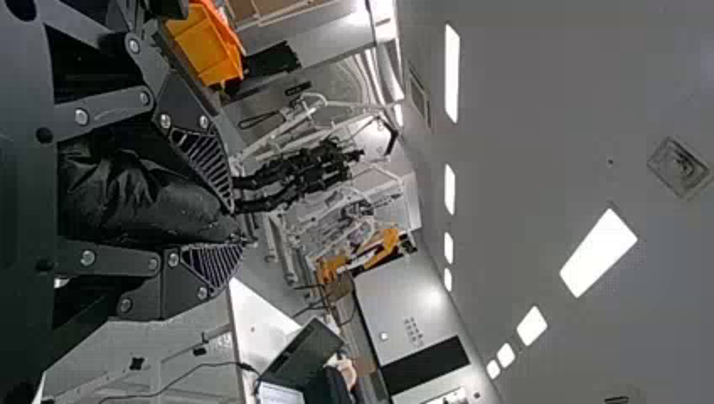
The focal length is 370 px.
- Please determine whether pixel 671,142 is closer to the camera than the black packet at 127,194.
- No
